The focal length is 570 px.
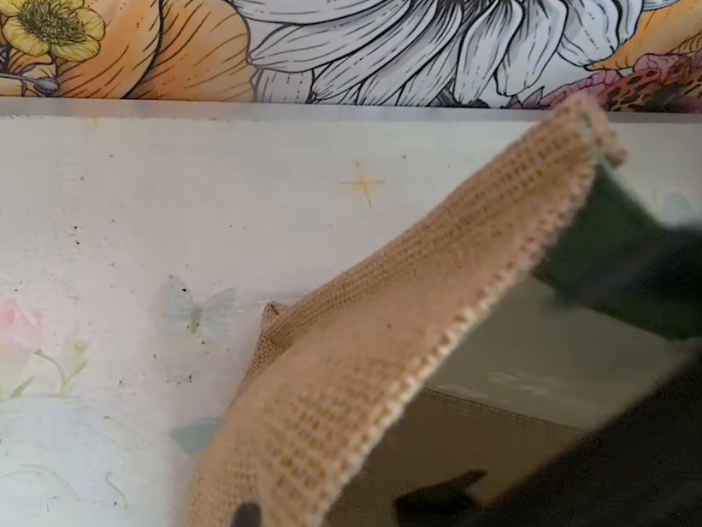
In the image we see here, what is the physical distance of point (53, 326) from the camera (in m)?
0.286

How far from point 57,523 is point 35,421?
0.045 metres

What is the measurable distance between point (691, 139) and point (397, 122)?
292mm

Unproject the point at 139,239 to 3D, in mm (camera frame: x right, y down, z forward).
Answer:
(-124, -14, 323)

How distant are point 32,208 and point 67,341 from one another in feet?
0.255

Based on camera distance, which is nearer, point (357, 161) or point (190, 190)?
point (190, 190)

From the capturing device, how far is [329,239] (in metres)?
0.369

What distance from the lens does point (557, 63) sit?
0.469 m

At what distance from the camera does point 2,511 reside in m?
0.248

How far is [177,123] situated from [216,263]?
0.096m

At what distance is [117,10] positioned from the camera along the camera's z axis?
31.7cm

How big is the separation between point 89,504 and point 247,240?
0.156 m

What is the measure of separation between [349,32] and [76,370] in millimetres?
260

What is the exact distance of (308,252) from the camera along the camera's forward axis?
360 millimetres

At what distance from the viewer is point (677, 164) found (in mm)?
525

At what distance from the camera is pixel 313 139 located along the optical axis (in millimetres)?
393

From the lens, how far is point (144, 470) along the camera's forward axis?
0.278m

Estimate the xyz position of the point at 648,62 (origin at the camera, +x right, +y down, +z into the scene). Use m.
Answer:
(0.243, -0.159, 0.501)

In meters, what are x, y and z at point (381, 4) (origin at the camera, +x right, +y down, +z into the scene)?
(0.018, -0.159, 0.369)
